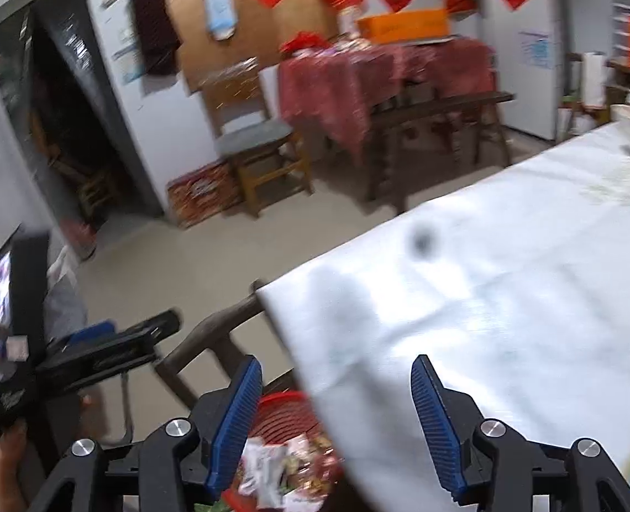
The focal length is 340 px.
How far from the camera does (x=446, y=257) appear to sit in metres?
0.219

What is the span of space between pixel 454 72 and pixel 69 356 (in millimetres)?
1816

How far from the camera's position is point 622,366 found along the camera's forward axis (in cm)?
11.9

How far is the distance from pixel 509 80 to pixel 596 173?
2.424 meters

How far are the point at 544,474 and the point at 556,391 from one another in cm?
9.5

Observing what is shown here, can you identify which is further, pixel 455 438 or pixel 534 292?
pixel 534 292

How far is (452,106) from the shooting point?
1.472 metres

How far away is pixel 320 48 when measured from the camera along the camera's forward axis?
1.777 metres

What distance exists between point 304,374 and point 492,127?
2014 mm

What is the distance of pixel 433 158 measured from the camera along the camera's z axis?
2027 mm

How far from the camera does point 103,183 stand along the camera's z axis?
107.55 inches

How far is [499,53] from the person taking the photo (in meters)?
1.968

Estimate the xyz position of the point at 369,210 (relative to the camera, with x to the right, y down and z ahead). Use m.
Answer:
(0.273, -0.227, 1.679)

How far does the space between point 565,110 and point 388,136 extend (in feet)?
4.768

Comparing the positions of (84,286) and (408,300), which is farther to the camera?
(84,286)

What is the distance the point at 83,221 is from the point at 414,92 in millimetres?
2836

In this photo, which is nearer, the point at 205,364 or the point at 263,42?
the point at 205,364

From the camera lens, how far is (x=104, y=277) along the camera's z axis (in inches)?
71.94

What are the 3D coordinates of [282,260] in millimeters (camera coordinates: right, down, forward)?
(-146, 18, 1506)

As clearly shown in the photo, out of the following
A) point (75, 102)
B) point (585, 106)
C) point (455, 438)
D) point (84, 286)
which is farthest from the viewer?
point (75, 102)

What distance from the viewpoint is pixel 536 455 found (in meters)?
0.061

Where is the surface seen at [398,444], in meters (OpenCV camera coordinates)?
(0.041, 0.093, 0.147)

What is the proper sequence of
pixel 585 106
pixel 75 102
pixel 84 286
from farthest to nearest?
pixel 75 102
pixel 84 286
pixel 585 106
